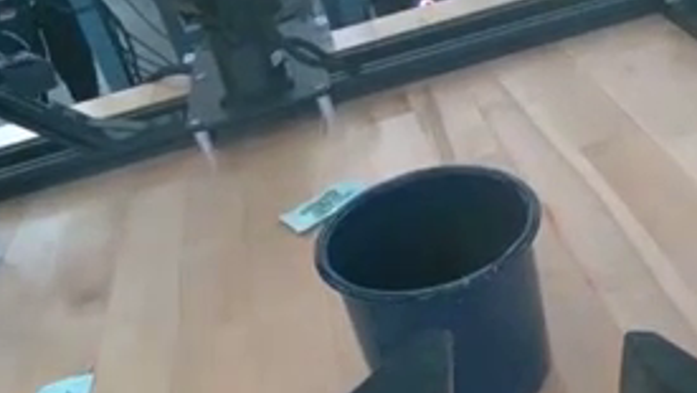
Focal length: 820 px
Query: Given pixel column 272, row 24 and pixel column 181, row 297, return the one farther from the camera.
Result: pixel column 272, row 24
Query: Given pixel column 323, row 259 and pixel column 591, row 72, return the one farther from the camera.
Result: pixel column 591, row 72
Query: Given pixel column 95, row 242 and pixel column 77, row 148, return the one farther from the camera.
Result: pixel column 77, row 148
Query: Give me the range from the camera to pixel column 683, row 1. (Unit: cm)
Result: 68.2 cm
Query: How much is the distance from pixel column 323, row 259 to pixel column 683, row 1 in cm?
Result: 47.7 cm
